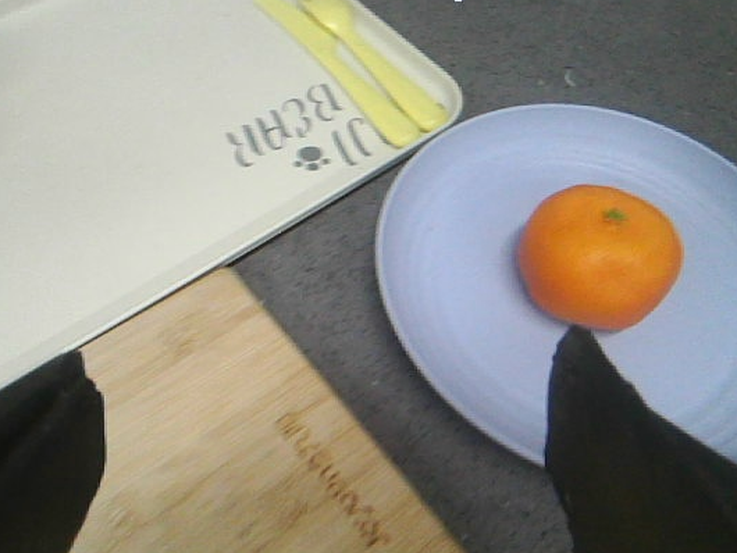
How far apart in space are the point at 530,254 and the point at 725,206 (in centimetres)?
13.4

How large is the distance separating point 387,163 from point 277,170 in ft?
0.214

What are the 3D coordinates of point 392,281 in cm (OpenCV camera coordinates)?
(1.2, 0.2, 33.9)

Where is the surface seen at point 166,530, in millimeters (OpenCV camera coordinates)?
(-83, 104, 281)

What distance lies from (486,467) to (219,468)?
121 mm

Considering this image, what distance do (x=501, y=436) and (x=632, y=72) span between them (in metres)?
0.295

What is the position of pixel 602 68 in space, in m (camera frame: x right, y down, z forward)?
(0.158, -0.141, 0.467)

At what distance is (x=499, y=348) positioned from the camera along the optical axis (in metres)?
0.346

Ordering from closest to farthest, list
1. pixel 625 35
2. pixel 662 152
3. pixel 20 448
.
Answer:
pixel 20 448
pixel 662 152
pixel 625 35

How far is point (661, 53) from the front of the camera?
47.7 cm

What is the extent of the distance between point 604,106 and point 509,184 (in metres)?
0.102

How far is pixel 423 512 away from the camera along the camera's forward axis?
29.1cm

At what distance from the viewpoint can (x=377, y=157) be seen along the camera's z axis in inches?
16.16

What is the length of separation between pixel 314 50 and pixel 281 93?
0.145 ft

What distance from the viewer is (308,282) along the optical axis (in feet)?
1.194

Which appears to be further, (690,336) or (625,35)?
(625,35)

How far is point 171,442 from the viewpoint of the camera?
0.300 m

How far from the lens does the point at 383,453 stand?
303 mm

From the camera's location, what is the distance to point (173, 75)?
1.438 ft

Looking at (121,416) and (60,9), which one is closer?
(121,416)

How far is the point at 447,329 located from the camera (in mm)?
346

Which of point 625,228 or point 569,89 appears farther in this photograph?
point 569,89

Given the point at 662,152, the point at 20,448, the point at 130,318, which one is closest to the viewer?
the point at 20,448
